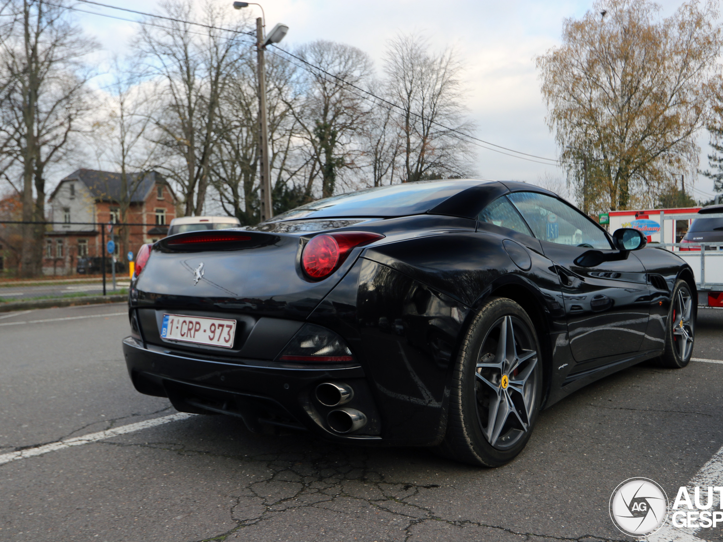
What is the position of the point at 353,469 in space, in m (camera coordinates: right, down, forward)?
(-0.04, 0.90, 2.77)

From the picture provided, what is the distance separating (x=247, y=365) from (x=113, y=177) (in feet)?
147

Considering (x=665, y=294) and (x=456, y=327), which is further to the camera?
(x=665, y=294)

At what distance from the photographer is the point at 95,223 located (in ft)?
44.6

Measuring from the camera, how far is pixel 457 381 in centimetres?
252

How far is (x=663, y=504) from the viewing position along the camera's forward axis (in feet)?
7.93

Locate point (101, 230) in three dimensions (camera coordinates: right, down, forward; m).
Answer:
(-6.84, -1.06, 15.97)

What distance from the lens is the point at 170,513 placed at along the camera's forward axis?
232cm

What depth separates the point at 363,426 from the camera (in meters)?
2.35

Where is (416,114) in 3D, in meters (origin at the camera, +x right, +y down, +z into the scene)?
(3.69, -10.53, 41.19)

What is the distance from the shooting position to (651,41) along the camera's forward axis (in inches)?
927

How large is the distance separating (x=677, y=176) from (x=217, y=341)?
82.9 ft

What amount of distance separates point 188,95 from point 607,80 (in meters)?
21.9

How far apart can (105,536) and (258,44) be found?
723 inches

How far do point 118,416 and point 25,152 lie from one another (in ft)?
102

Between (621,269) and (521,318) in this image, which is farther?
(621,269)

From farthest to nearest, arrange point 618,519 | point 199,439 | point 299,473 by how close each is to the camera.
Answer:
point 199,439
point 299,473
point 618,519

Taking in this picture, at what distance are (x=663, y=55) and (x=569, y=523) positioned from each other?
25.6m

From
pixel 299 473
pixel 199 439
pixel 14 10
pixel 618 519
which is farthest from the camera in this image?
pixel 14 10

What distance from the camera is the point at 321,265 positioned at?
2.40 metres

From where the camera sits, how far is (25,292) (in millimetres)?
14799

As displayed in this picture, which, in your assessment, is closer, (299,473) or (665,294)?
(299,473)

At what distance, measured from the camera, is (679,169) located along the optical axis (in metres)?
23.8
